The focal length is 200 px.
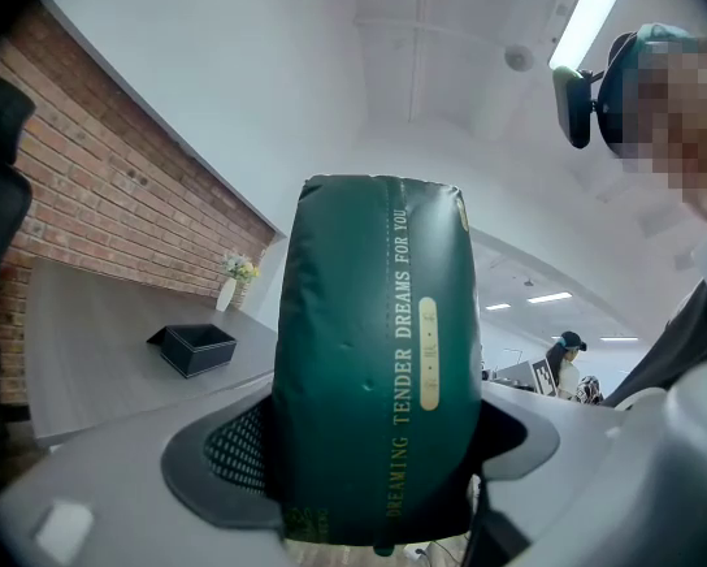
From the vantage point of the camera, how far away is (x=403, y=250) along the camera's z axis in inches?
3.55

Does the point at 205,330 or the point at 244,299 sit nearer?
the point at 205,330

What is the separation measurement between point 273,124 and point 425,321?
1.357 metres

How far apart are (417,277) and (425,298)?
0.033ft

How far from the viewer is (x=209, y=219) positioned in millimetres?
995

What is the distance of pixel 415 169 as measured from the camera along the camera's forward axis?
1630 millimetres

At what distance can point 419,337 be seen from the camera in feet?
0.252

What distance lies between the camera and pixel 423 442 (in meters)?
0.064

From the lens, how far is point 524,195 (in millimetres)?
1405

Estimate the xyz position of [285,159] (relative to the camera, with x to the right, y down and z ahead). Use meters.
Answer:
(-0.456, -0.820, 1.159)

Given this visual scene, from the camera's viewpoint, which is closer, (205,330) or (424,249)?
(424,249)

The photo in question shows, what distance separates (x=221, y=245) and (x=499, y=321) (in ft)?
21.438

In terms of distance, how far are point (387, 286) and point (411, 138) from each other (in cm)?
225.7

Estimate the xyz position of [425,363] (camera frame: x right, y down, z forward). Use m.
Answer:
(0.029, 0.033, 0.073)

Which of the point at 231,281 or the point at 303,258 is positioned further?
the point at 231,281

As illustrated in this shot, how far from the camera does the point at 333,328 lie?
0.081 m

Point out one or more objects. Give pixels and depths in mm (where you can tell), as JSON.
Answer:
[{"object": "packet", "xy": [377, 367], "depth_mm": 74}, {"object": "small black open container", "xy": [194, 349], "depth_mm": 404}, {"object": "grey table", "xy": [92, 367]}]

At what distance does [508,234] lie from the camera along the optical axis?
1.388 metres
